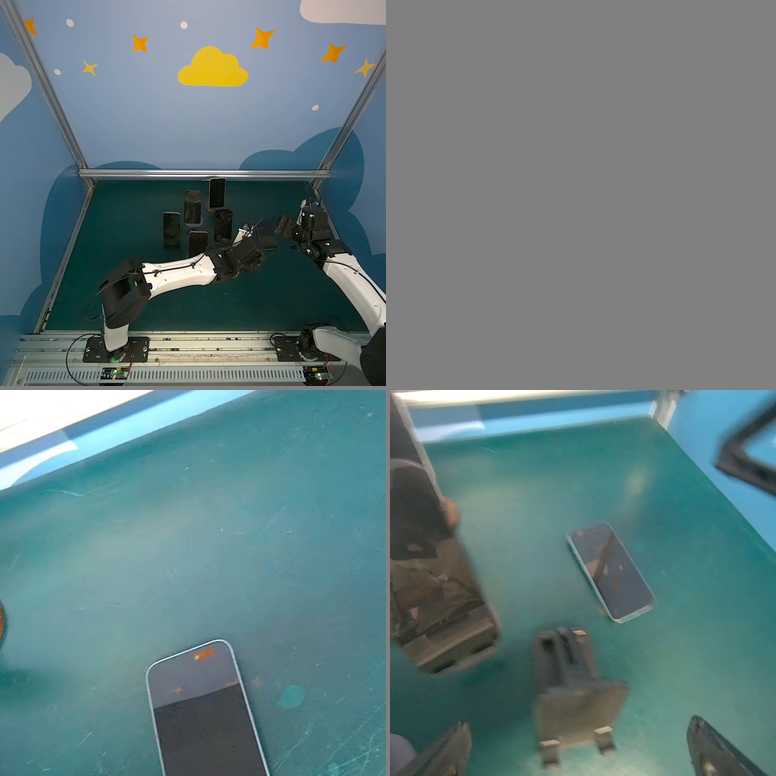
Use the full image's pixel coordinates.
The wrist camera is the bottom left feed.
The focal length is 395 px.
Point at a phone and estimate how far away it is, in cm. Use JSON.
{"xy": [216, 762], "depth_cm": 27.6}
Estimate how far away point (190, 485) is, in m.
0.392
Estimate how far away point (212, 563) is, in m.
0.349
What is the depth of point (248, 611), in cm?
32.2
